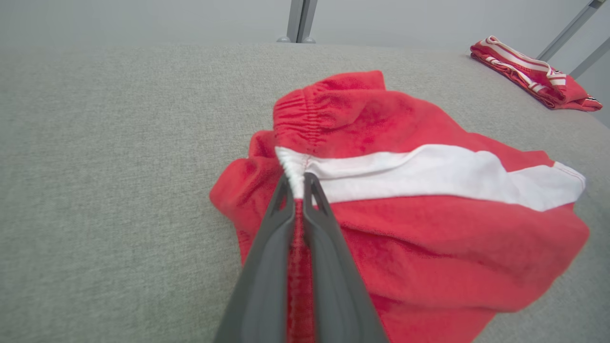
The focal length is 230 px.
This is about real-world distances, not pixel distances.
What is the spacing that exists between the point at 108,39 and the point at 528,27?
1.23m

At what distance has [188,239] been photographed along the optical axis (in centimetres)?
13.4

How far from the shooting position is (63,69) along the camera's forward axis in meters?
0.21

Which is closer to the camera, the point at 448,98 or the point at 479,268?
the point at 479,268

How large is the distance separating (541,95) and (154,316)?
0.53 metres

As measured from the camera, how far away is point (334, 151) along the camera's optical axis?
0.12 meters

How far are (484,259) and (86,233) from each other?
0.22m

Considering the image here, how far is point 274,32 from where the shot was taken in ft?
1.88

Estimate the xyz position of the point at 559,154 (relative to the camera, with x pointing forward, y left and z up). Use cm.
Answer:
(26.3, -30.4, 1.2)

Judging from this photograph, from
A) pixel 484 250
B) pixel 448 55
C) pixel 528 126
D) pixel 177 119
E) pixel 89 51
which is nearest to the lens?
pixel 484 250

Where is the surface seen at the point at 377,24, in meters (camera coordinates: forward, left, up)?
(0.639, -0.203, 0.389)

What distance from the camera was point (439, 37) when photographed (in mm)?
722

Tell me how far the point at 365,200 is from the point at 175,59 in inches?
9.96

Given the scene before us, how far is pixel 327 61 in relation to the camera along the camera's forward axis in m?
0.30

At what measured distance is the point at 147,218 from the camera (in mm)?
137

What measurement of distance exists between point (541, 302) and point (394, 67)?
0.28 metres

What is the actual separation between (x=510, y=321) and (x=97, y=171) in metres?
0.29

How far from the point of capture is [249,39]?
1.857 ft

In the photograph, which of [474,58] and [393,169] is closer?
[393,169]

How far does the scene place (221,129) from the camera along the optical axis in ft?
0.62

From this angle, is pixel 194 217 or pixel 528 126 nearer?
pixel 194 217

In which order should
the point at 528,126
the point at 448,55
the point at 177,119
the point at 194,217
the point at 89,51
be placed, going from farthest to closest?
the point at 448,55 > the point at 528,126 > the point at 89,51 > the point at 177,119 > the point at 194,217

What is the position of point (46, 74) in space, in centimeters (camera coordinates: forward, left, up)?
(20.4, 23.9, 8.4)
